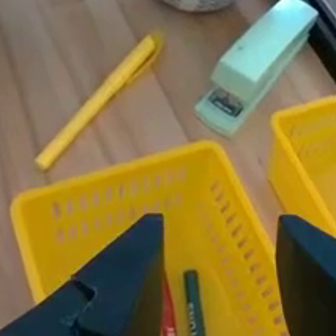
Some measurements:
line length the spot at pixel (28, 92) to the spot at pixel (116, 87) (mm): 58
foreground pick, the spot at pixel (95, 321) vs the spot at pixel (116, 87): spot at pixel (95, 321)
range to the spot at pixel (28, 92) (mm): 343
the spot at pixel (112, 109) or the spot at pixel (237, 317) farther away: spot at pixel (112, 109)
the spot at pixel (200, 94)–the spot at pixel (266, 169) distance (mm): 71
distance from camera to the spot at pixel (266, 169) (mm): 340
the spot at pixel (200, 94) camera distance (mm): 362
